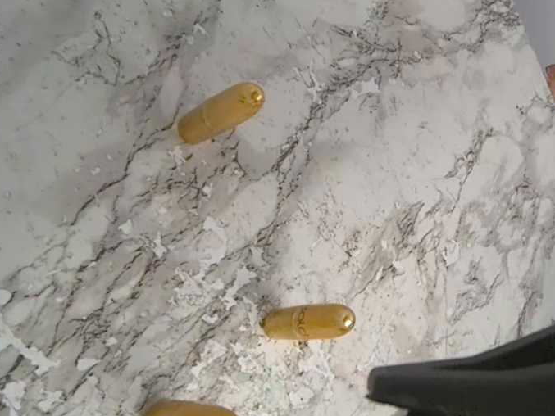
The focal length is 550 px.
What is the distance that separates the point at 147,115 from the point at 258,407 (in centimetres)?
17.2

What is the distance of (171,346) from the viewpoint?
0.33 metres

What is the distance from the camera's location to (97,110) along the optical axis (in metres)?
0.33

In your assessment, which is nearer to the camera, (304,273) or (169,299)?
(169,299)

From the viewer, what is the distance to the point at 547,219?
57.0 cm

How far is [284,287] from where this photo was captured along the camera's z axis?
0.37 meters

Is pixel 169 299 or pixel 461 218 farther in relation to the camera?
pixel 461 218

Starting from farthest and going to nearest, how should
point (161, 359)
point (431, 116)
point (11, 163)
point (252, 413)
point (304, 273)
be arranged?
1. point (431, 116)
2. point (304, 273)
3. point (252, 413)
4. point (161, 359)
5. point (11, 163)

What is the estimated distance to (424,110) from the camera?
1.564 ft

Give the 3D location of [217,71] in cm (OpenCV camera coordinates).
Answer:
(-3.4, -8.1, 36.8)

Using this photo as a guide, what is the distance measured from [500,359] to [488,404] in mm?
24

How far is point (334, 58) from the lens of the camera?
1.393ft

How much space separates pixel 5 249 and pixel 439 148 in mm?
329

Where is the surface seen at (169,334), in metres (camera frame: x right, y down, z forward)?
(-0.053, 0.063, 0.330)

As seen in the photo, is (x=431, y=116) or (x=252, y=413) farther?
(x=431, y=116)

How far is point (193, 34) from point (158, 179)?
0.295 ft

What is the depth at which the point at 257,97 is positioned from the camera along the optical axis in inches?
11.70

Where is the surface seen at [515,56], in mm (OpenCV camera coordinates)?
(271, -162, 580)

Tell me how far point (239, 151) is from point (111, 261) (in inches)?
3.81

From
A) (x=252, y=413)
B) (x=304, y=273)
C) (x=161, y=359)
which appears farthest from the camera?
(x=304, y=273)

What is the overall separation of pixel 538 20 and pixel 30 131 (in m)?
0.60

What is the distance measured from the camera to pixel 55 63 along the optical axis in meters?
0.32

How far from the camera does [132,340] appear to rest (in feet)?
1.05
